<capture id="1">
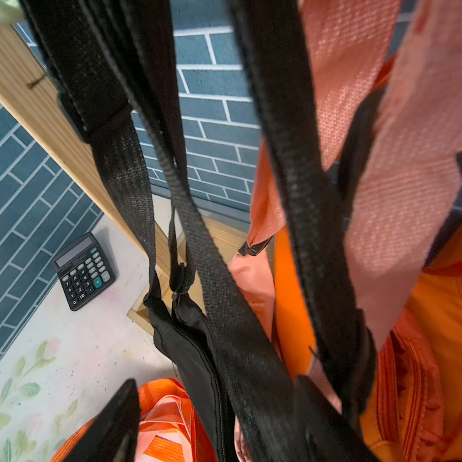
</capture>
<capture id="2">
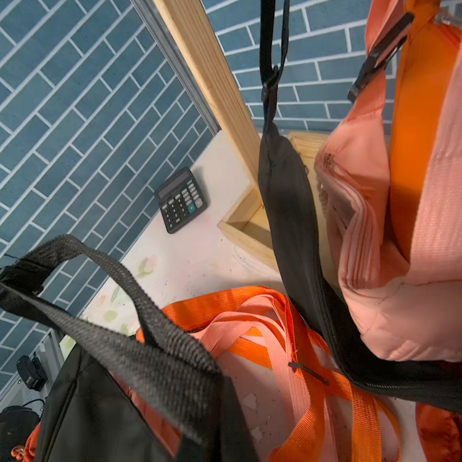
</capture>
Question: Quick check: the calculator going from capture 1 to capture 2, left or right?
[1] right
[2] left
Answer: 1

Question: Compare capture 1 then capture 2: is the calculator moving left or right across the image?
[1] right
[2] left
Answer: 1

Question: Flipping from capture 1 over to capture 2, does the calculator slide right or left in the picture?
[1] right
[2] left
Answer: 1

